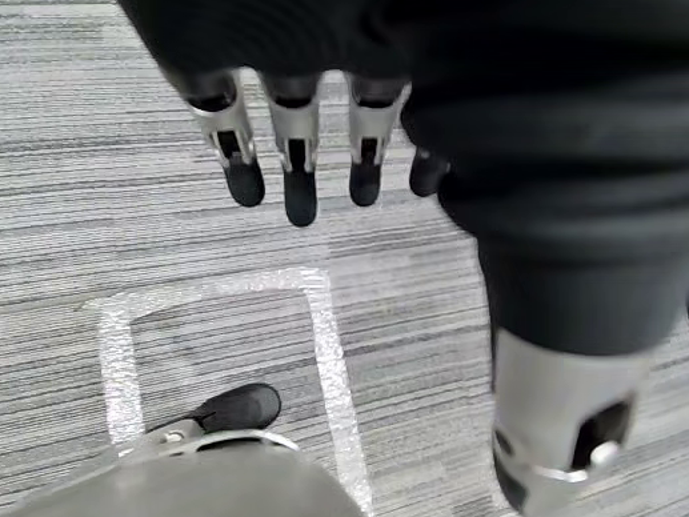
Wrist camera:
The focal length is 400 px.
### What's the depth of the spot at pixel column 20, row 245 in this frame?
51.1 centimeters.

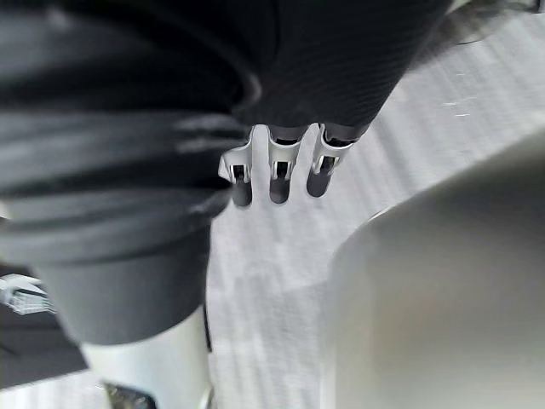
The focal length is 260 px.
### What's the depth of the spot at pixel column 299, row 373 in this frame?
53.7 centimeters.

